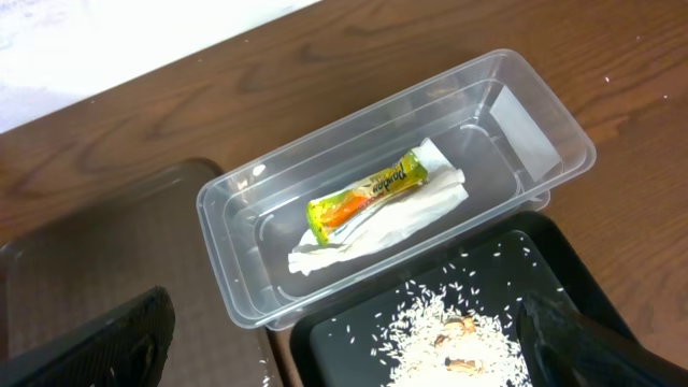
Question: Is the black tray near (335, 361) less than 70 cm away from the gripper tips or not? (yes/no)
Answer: Yes

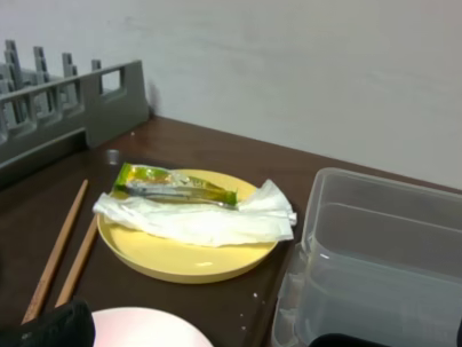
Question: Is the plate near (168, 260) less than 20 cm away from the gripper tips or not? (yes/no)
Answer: No

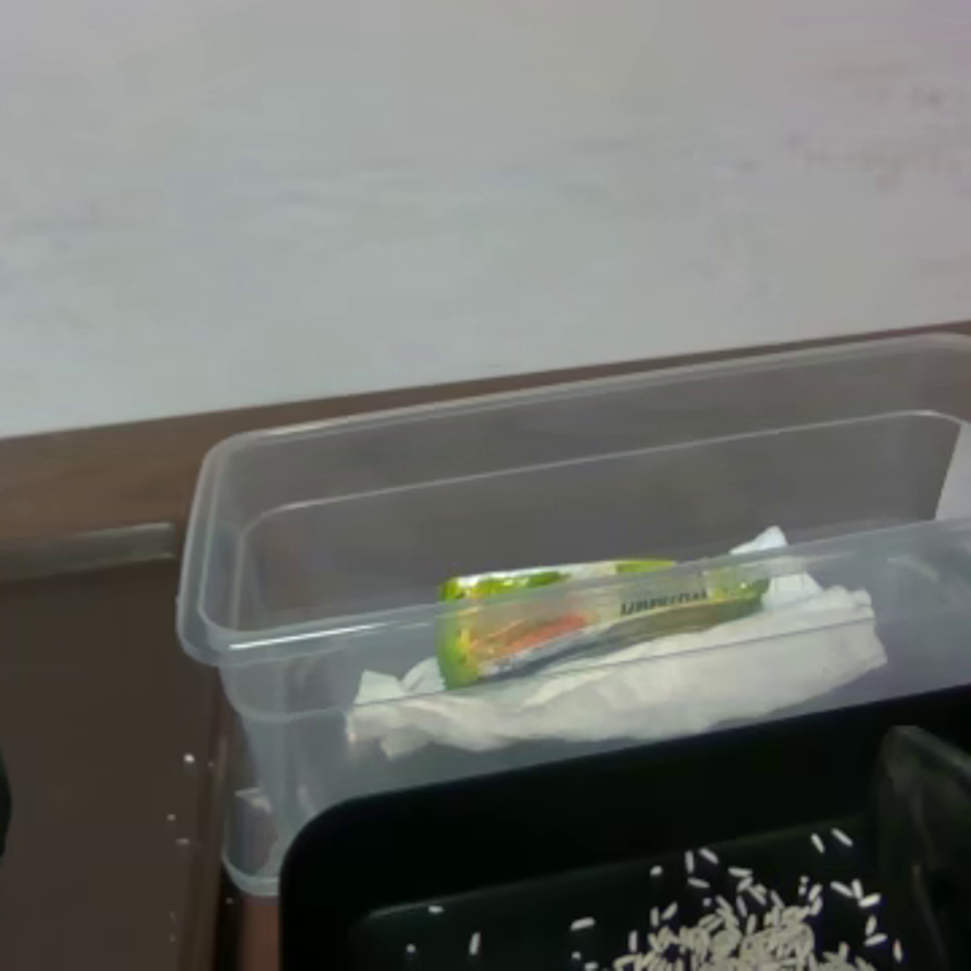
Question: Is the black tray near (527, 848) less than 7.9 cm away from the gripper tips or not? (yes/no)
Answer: No

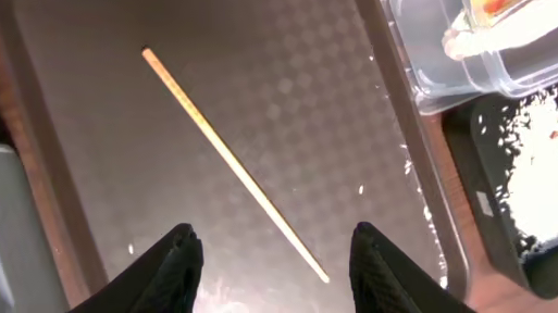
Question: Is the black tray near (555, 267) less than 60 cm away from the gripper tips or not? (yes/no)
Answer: Yes

